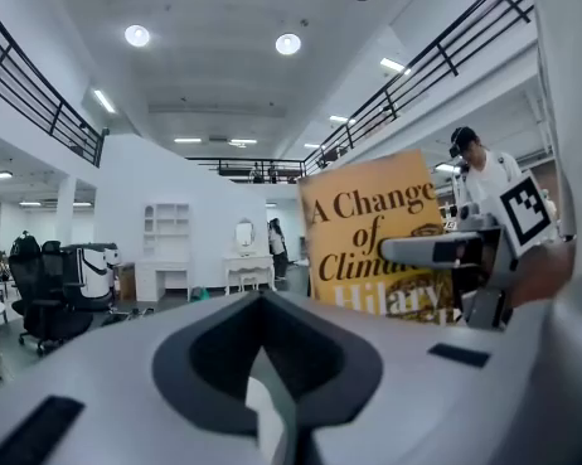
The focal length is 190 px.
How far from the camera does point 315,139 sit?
8280mm

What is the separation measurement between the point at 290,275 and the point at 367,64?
21.246ft

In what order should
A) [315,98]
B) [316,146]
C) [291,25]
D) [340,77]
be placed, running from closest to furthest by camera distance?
[291,25] → [340,77] → [315,98] → [316,146]

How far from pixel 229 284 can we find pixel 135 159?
3.411 m

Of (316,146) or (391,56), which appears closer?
(391,56)

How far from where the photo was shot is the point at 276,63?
13.397ft

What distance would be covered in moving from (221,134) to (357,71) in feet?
19.720

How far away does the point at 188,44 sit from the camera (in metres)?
2.893

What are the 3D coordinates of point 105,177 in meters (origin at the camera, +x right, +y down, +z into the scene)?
(-4.021, -1.057, 2.854)

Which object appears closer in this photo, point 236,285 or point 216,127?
point 236,285

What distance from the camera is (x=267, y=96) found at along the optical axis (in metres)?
5.502

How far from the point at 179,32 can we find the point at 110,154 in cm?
343.2

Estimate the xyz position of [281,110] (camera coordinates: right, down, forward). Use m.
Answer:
(-0.259, -4.683, 6.367)

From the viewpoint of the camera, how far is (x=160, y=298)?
3.078 m

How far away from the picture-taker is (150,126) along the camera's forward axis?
206.70 inches

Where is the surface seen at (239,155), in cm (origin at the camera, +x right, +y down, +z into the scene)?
(-249.1, -378.6, 861.7)

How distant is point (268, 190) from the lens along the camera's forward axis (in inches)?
225.15

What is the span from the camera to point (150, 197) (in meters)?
3.225

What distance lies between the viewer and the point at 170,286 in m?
3.486

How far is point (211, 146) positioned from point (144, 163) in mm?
5366

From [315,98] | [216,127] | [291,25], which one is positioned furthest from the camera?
[216,127]

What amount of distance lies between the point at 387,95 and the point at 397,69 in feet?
9.570

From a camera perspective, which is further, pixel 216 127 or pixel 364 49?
pixel 216 127
